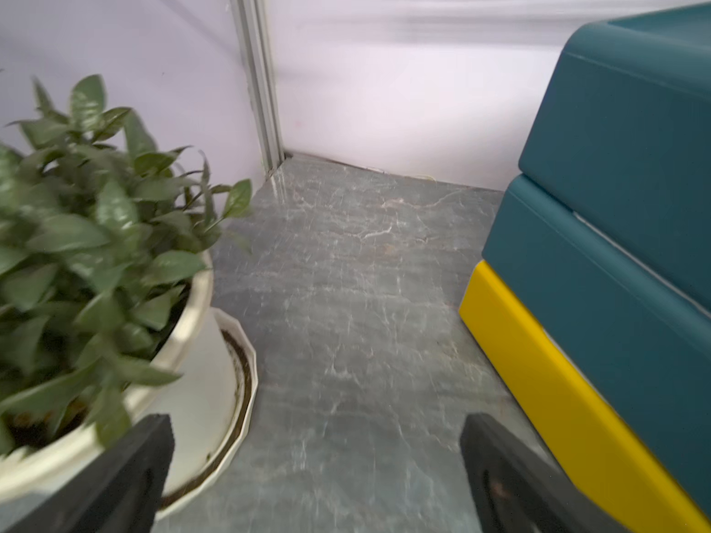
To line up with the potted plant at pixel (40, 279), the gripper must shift left.
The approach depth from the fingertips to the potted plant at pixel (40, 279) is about 32 millimeters.
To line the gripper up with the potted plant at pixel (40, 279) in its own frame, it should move 97 millimeters left and 31 millimeters up.
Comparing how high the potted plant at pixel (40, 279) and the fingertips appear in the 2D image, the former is higher.
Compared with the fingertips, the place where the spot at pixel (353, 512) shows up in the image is lower.
